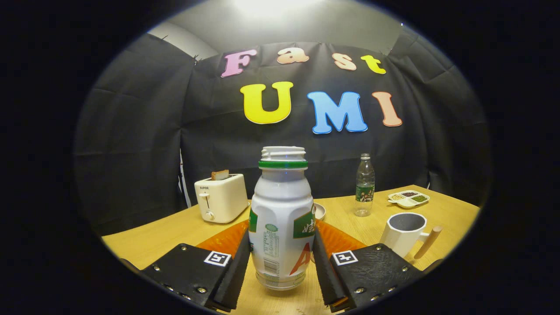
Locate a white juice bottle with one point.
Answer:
(280,205)

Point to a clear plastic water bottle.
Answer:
[365, 186]

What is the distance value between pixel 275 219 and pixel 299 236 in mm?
24

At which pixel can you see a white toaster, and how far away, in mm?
(221,197), 371 mm

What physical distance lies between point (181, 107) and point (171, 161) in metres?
0.41

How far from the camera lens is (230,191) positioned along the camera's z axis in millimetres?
417

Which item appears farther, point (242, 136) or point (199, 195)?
point (242, 136)

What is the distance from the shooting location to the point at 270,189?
0.312ft

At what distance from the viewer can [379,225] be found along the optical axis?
11.47 inches

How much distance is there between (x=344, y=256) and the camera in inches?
2.40

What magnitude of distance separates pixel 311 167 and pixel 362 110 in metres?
0.53

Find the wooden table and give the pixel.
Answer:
(175, 232)

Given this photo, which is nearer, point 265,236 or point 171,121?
point 265,236

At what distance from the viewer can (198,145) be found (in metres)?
0.76

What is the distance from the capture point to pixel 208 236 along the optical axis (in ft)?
0.95

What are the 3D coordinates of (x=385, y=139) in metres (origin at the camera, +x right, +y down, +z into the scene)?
(0.636, -0.168, 0.732)

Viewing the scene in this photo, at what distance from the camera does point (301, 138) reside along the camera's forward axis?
76.9 cm

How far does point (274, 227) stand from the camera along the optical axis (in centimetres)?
9.0

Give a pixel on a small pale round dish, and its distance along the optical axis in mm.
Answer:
[320,211], 418 mm

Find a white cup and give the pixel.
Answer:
[404,234]

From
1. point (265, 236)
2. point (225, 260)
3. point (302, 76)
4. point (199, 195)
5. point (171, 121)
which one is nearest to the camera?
point (225, 260)

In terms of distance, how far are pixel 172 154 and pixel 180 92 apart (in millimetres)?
486

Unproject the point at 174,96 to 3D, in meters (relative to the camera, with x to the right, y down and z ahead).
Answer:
(-0.699, -0.492, 0.613)
